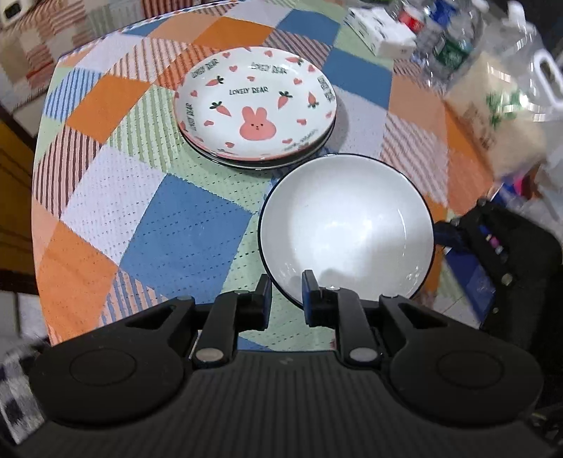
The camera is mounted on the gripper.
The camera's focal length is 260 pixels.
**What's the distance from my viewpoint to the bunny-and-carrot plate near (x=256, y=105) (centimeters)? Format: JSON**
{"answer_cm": 30.9}

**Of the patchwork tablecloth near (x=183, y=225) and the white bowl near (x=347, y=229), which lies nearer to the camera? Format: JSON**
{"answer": "white bowl"}

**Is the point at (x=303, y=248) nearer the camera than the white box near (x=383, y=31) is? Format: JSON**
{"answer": true}

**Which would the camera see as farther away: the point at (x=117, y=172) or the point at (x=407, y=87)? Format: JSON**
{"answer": "point at (x=407, y=87)"}

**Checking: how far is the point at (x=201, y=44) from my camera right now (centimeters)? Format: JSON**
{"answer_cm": 37.9}

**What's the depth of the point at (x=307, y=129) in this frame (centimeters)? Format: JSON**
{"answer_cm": 30.0}

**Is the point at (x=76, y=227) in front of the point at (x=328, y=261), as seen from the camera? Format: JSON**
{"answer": false}

